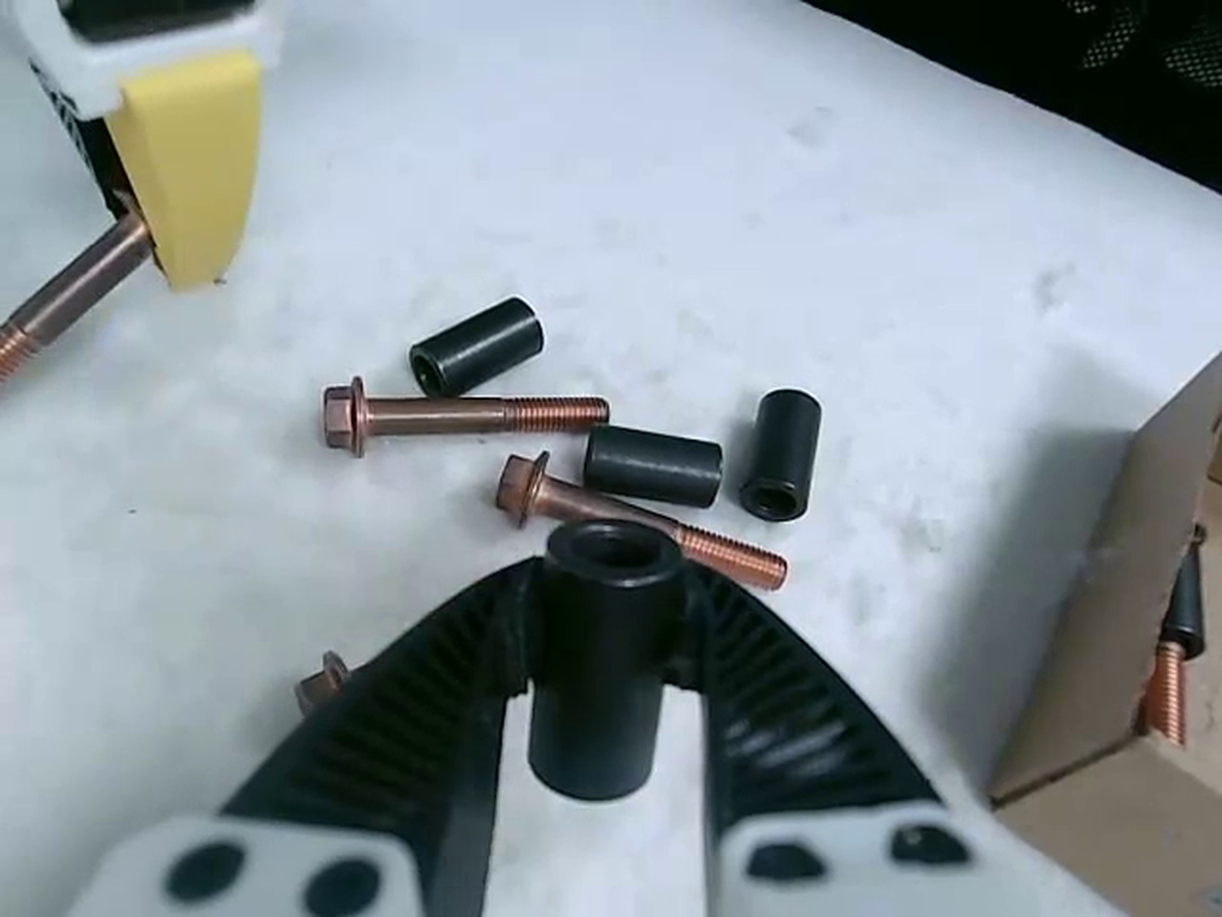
How much is the width of the upright black sleeve, in mm? Roughly is fine. Answer in JSON. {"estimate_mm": 19}
What's the span of the upright black sleeve along its longest direction, in mm? Roughly is fine. Answer in JSON. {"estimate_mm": 43}
At what distance from the camera does the upright black sleeve appear, in mm? Roughly is fine. Answer in JSON. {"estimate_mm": 123}
